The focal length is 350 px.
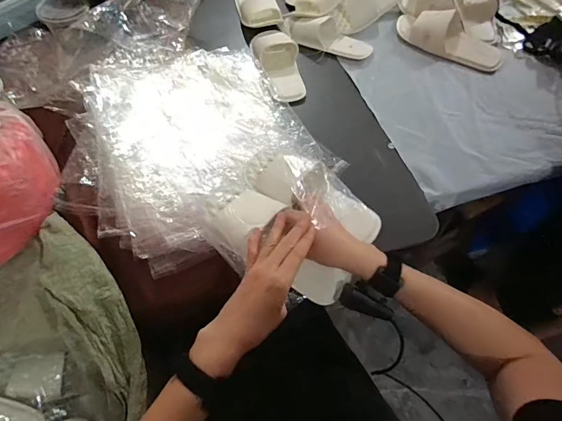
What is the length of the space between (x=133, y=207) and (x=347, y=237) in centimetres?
34.7

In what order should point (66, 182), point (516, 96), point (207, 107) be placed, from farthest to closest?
point (516, 96)
point (207, 107)
point (66, 182)

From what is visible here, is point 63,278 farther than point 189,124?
No

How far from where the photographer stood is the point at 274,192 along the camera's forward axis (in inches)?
22.15

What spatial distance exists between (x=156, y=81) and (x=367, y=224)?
0.509 metres

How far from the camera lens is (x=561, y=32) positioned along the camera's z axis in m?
0.816

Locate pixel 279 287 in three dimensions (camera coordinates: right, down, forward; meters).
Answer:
(-0.002, 0.088, 0.401)

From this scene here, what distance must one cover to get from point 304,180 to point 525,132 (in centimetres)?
52.5

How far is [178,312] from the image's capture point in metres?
0.547

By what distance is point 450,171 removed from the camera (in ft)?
2.241

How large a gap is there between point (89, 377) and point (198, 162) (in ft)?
1.231

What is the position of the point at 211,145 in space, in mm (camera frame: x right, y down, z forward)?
(-131, -122, 665)

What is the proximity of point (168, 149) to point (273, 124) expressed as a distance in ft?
0.670

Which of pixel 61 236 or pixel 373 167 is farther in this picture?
pixel 373 167

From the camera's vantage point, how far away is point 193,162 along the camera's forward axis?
0.644m

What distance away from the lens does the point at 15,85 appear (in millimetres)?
739

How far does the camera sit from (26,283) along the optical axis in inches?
21.25

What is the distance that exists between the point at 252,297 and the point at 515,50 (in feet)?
2.971

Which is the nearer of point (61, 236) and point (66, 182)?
point (61, 236)

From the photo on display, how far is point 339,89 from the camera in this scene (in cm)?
79.3

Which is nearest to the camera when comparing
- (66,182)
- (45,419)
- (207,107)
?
(45,419)

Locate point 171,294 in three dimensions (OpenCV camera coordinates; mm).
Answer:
(-170, 132, 548)

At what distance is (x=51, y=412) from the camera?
0.522 m
